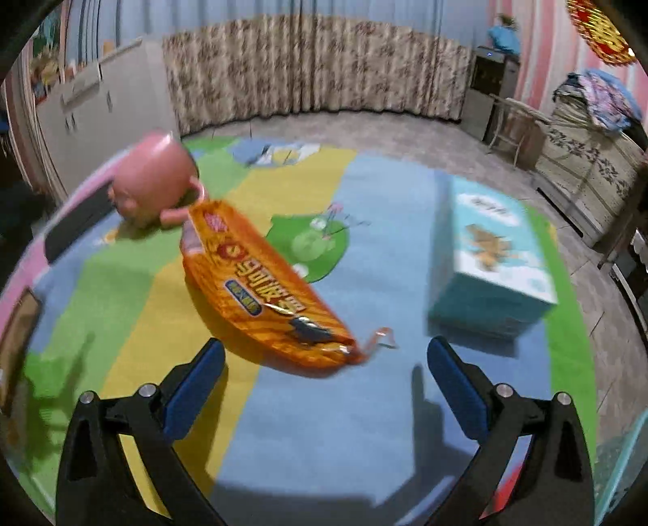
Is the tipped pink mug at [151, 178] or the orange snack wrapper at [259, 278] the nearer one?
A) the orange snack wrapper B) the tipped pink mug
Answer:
A) the orange snack wrapper
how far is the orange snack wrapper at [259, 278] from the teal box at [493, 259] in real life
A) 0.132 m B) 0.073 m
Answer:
A) 0.132 m
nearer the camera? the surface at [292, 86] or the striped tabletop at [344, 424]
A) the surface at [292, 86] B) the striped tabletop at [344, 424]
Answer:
B) the striped tabletop at [344, 424]
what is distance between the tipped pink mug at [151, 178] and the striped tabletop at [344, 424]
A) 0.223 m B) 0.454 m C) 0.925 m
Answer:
A) 0.223 m
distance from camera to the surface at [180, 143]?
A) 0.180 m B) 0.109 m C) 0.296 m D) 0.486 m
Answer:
A) 0.180 m
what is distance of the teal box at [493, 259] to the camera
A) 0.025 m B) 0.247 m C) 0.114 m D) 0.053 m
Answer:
C) 0.114 m
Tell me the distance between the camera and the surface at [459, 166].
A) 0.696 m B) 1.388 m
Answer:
B) 1.388 m
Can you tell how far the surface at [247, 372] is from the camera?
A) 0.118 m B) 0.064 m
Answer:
A) 0.118 m
